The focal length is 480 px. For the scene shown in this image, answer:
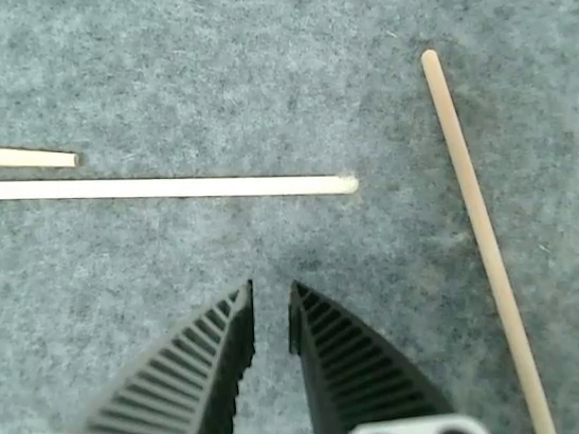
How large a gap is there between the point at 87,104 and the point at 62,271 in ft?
0.21

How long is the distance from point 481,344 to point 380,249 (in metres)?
0.05

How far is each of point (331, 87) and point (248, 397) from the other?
0.12 metres

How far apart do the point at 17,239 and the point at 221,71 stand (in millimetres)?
99

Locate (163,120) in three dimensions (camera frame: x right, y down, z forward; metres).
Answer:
(-0.048, -0.037, 0.185)

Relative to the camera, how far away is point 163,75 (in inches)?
7.36

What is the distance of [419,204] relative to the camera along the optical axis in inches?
7.11

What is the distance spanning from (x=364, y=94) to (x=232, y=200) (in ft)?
0.21

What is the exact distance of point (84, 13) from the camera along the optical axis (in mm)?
190

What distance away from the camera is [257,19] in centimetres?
18.9

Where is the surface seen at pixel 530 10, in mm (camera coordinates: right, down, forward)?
(94, -81, 186)

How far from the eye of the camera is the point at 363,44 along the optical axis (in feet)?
0.61

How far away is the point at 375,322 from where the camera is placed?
17.8 cm

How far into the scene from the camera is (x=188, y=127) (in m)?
0.18

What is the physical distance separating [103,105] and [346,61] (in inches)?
3.75

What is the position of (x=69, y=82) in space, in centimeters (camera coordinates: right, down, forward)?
(-8.5, -5.2, 18.7)

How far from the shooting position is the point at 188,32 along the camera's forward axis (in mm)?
189

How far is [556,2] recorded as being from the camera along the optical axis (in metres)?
0.18
